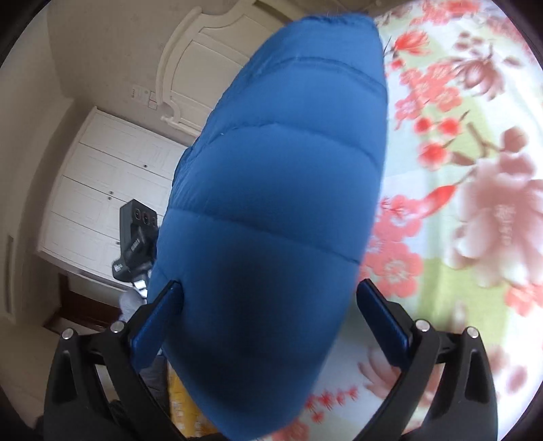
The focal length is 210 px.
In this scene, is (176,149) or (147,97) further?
(176,149)

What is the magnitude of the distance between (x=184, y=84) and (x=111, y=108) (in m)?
1.131

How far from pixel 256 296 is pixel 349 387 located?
9.7cm

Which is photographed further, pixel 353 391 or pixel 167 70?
pixel 167 70

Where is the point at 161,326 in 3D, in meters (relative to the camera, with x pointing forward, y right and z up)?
(0.080, -0.051, -0.048)

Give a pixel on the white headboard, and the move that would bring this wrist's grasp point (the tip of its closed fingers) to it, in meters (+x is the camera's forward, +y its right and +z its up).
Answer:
(204, 68), offset (0.859, -0.416, 1.000)

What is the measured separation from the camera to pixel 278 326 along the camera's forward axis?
8.5 cm

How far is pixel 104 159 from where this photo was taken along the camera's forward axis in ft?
5.172

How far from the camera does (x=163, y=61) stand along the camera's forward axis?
90.6 centimetres

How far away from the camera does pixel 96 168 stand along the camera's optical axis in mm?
1539

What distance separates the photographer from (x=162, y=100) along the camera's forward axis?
1.317m

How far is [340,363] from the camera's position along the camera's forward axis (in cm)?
11.2

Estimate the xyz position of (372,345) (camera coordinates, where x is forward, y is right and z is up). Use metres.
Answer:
(0.100, 0.062, -0.074)

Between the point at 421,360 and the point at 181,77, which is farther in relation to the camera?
the point at 181,77

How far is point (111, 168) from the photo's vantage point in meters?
1.638

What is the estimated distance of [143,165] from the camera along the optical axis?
1841 millimetres

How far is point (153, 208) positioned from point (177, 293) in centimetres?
218.7

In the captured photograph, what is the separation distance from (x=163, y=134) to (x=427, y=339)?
2.411 m
